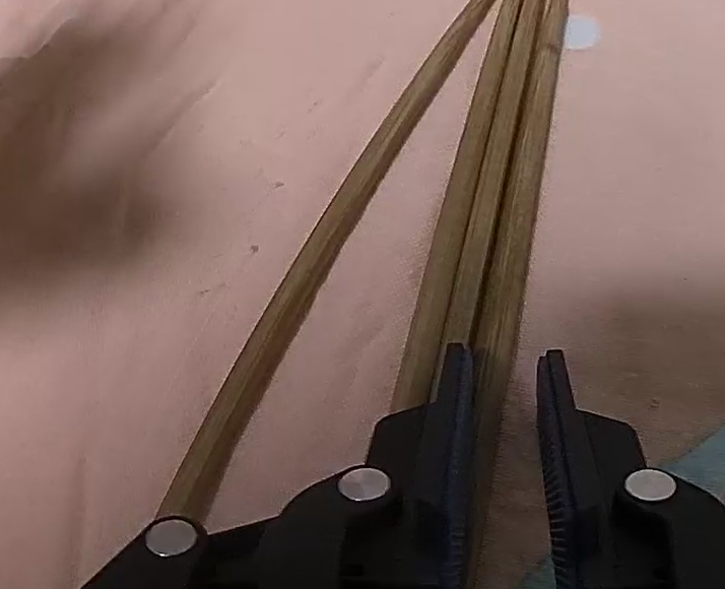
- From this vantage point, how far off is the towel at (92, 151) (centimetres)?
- approximately 19.6 cm
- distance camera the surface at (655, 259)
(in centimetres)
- approximately 14.4 cm
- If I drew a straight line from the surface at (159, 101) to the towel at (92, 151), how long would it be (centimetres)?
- approximately 2.9 cm
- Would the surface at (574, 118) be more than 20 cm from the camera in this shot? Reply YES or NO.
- NO
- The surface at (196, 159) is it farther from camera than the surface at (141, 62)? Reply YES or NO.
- NO
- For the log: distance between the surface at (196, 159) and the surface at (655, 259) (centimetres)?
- approximately 13.5 cm
